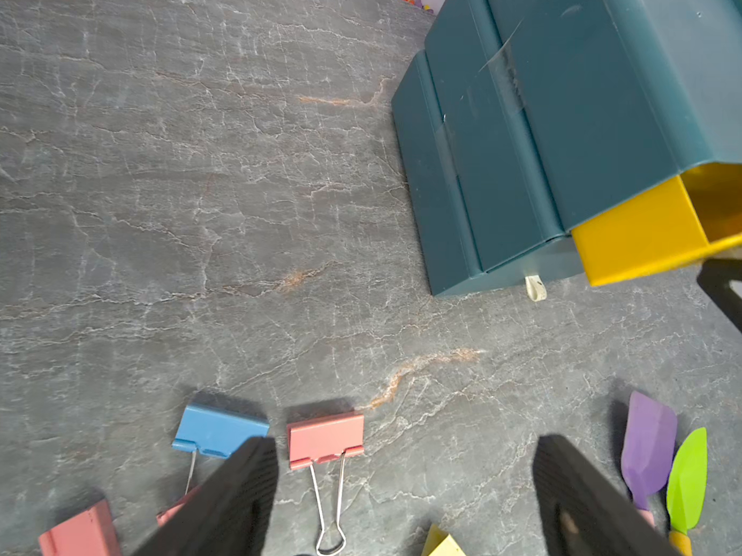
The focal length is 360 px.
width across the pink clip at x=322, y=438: 2.9 cm.
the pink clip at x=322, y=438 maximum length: 5.1 cm.
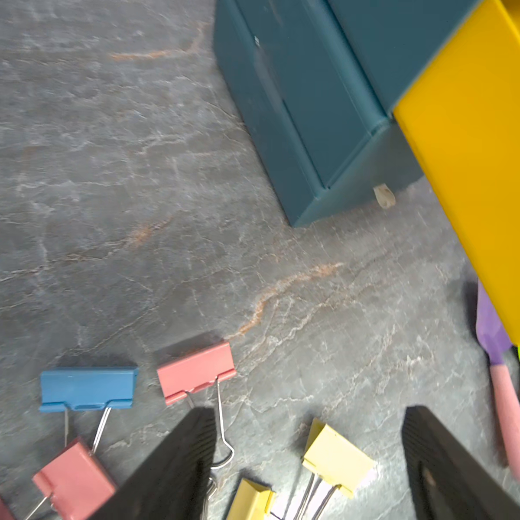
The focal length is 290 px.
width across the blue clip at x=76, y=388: 2.9 cm.
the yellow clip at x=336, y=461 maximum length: 5.6 cm.
